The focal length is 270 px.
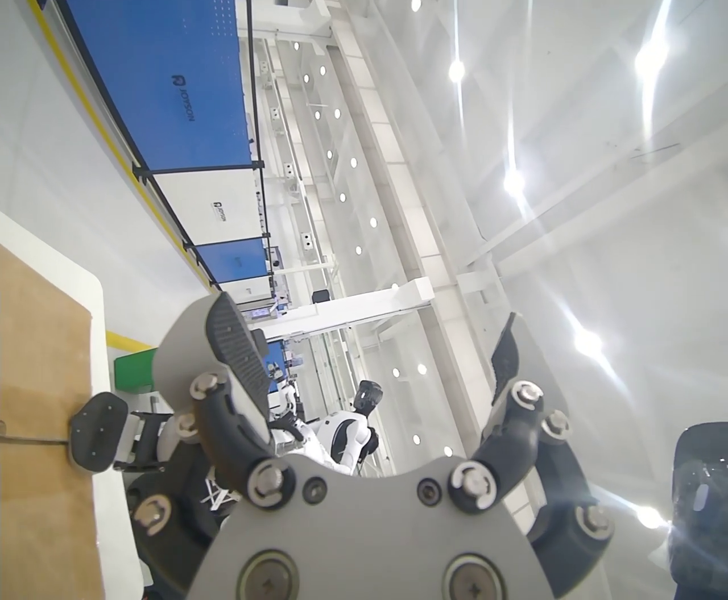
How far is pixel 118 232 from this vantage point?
1.968 m

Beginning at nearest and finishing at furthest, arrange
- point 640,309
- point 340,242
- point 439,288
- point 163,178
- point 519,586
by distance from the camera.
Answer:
point 519,586 < point 163,178 < point 640,309 < point 439,288 < point 340,242

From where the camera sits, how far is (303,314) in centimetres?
622.7

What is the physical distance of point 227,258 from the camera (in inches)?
165.88

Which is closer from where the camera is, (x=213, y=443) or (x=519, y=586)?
(x=519, y=586)

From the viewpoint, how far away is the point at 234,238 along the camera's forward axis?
150.57 inches

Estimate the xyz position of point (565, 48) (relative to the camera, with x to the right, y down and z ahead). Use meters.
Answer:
(2.554, -3.336, 3.233)

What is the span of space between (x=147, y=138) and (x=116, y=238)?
35.75 inches

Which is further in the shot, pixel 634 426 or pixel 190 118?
pixel 634 426

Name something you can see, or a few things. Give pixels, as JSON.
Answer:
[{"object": "box", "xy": [40, 351]}]

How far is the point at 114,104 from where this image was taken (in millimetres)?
1805

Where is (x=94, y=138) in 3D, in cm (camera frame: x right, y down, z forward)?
(-196.6, -114.2, 175.5)

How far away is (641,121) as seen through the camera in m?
2.825

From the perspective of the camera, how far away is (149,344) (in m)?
2.159

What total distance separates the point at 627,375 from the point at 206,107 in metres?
5.714

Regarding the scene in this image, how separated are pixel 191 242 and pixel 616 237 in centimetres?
569.2

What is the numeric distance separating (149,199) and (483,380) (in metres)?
5.954

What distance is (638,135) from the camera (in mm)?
2889
